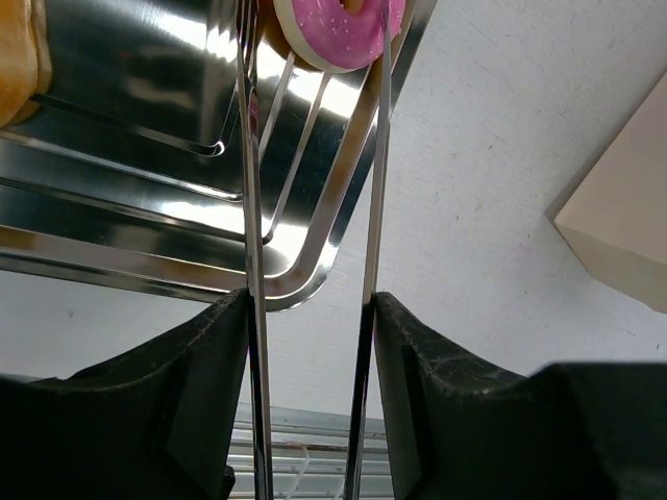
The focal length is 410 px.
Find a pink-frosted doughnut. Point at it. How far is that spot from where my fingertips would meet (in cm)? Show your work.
Where the fingertips would meet: pixel (310, 300), depth ≈ 14.9 cm
Pink-frosted doughnut: pixel (339, 31), depth ≈ 19.7 cm
Forward = object depth − fingertip depth = 19.7 − 14.9 = 4.8 cm
Right of the fingertips ≈ 1.2 cm
Down from the fingertips ≈ -12.5 cm
Distance = √(forward² + right² + down²) = √(4.8² + 1.2² + (-12.5)²) = 13.4 cm
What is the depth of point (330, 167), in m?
0.257
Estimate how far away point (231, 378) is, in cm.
12.3
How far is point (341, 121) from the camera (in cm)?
24.8
